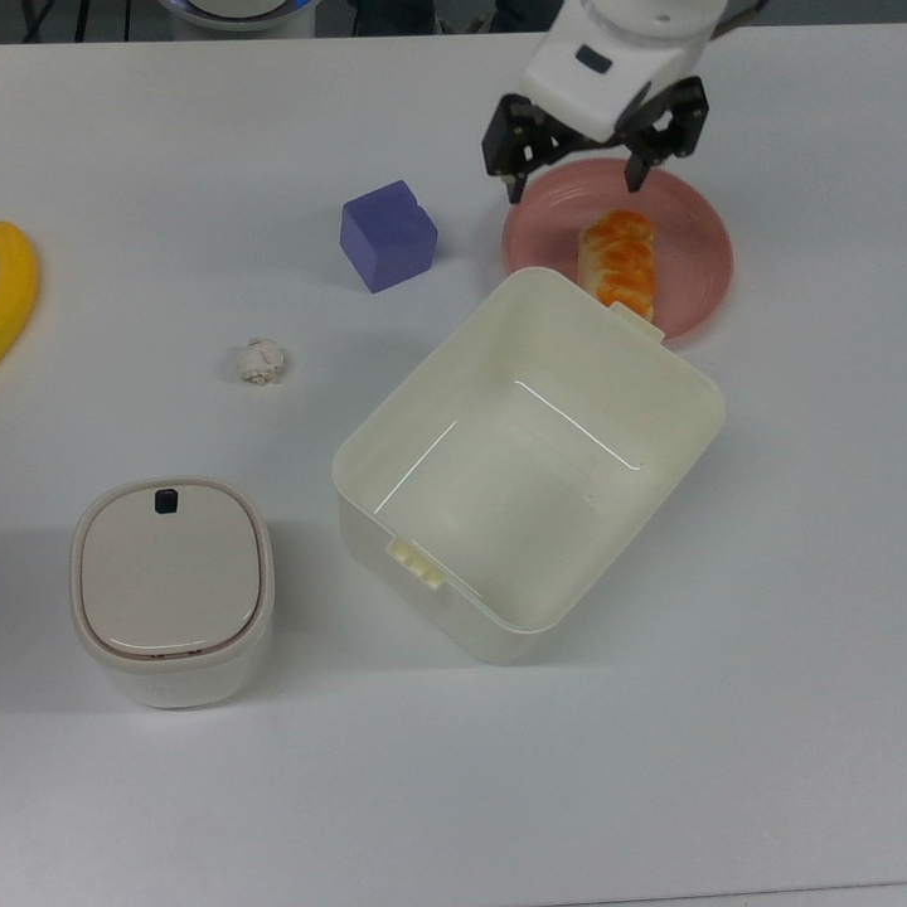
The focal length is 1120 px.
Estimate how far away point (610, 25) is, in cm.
65.5
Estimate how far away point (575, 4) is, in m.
0.666
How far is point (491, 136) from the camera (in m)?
0.806
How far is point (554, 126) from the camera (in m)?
0.773
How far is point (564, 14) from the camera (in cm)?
66.7
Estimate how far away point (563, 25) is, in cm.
66.6
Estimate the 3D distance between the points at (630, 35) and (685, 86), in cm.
14.6
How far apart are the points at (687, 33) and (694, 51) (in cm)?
3.0
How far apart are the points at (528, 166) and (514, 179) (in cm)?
2.5
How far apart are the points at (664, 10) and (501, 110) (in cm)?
16.3
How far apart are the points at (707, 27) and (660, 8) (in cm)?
4.0
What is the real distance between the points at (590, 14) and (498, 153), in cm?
14.2
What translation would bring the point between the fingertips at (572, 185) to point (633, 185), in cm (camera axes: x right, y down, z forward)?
4.4, 0.2, -0.8
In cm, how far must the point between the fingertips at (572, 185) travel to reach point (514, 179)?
5.7
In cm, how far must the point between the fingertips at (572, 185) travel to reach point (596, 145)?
6.7
